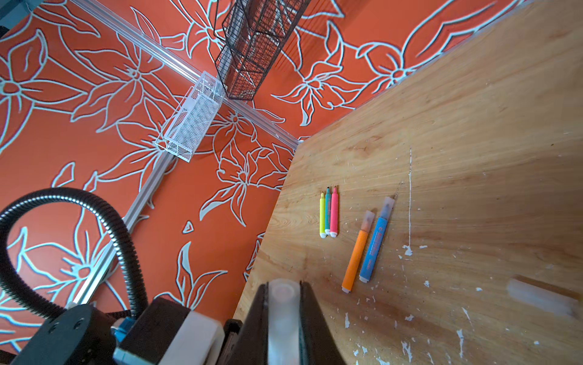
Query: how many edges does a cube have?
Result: 12 edges
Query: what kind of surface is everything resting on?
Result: a wooden tabletop
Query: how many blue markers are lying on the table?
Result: just one
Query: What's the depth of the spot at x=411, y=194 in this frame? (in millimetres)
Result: The depth is 323 mm.
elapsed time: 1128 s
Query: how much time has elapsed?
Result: 1128 seconds
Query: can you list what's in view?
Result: there are some colored markers or crayons, a wooden table, a black wire basket, a white rack on a metal rail, a patterned orange wall and part of a gripper with a black ribbed cable.
